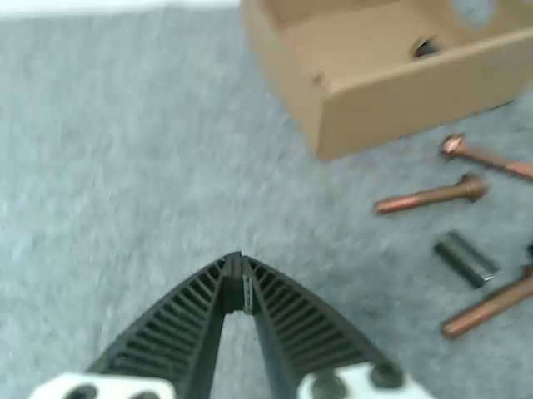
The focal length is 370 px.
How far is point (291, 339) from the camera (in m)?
0.090
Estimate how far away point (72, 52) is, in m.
0.379
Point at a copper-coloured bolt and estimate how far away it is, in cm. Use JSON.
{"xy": [454, 145], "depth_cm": 27.5}
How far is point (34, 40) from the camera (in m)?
0.395
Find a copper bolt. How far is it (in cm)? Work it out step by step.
Location: (470, 187)
Edge pixels: (387, 199), (487, 185)
Span in pixels = √((487 - 387)² + (199 - 185)²) = 101 px
Physical span ≈ 6.5 cm
Distance from the camera = focal length · physical span / span in pixels = 370 · 6.5 / 101 = 23.8 cm
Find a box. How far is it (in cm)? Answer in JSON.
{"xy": [337, 58], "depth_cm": 35.7}
